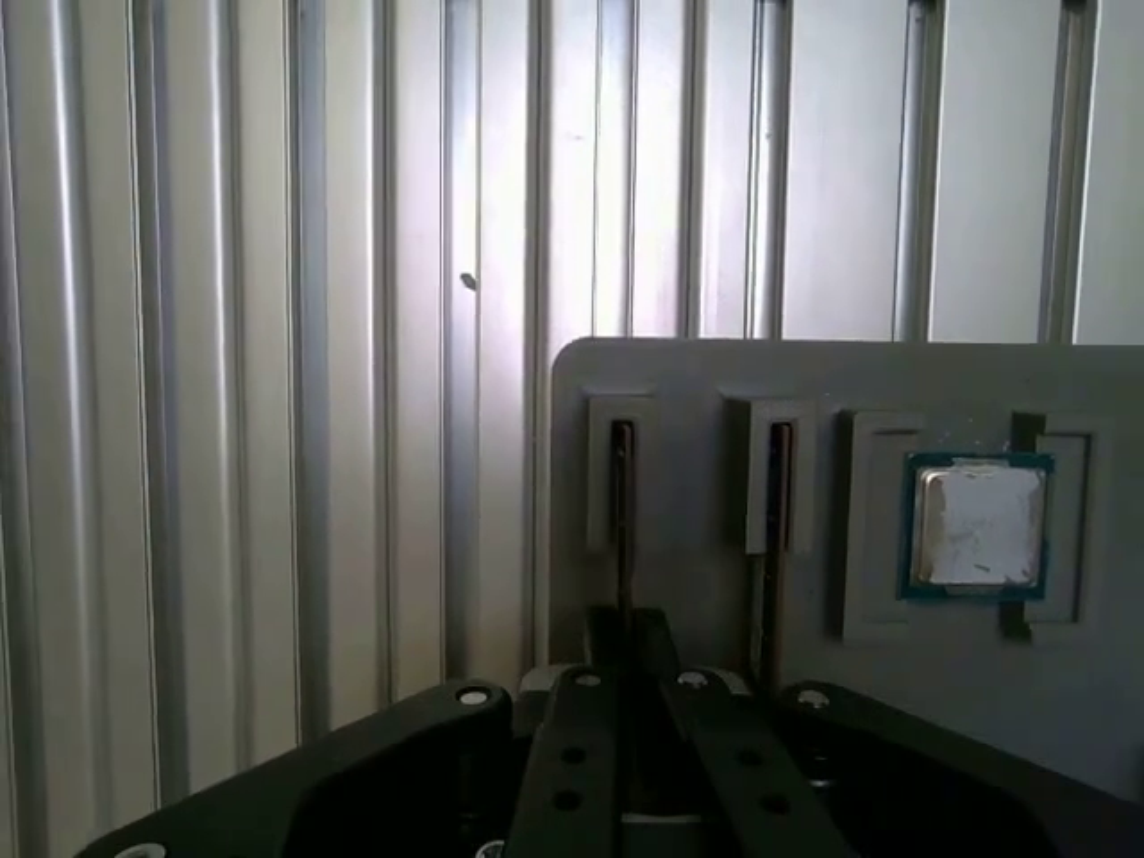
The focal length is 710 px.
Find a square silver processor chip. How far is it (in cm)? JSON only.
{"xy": [978, 508], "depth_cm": 16.8}
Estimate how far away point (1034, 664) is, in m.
0.18
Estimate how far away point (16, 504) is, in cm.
18.6
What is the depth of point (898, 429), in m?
0.17
